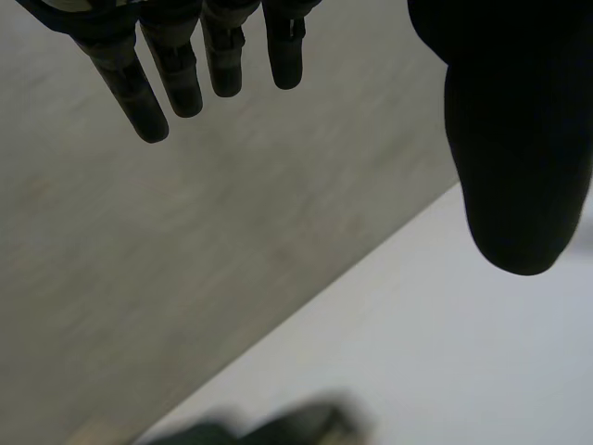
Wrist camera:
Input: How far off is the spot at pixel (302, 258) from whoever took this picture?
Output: 27.9in
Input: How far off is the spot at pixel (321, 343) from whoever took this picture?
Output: 21.1in
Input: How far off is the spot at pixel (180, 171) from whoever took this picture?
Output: 24.2in
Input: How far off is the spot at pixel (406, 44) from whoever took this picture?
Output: 32.5in
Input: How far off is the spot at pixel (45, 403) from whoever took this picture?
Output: 20.9in
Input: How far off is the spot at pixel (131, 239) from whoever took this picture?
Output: 22.9in
